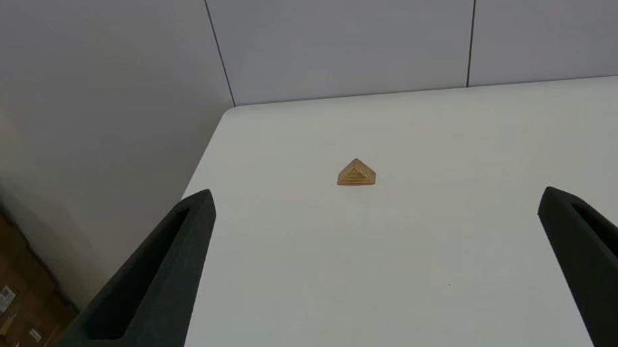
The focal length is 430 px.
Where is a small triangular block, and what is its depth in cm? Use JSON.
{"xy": [355, 175], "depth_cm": 53.9}
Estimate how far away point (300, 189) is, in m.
0.540
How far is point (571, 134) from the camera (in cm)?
59.2
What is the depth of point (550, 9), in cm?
64.2
